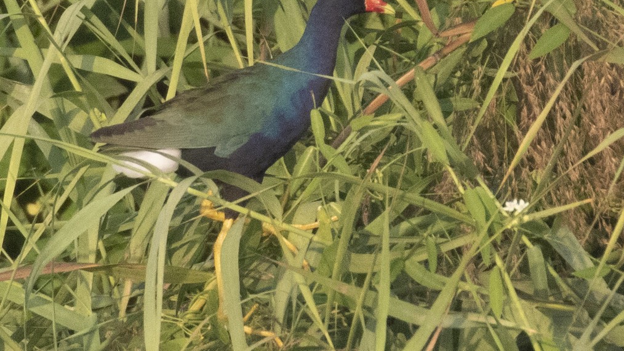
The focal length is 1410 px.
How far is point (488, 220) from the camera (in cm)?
115.9
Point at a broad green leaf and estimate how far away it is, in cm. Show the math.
Pixel: (492, 20)
Edges: (469, 38), (512, 4)
Apparent size = √((512 − 469)² + (38 − 4)²) = 55 px
Physical size ≈ 5.0 cm
Distance from the camera = focal length × physical size / apparent size = 1410 × 5.0 / 55 = 128.2 cm
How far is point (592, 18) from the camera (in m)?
1.299
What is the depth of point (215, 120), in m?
1.488
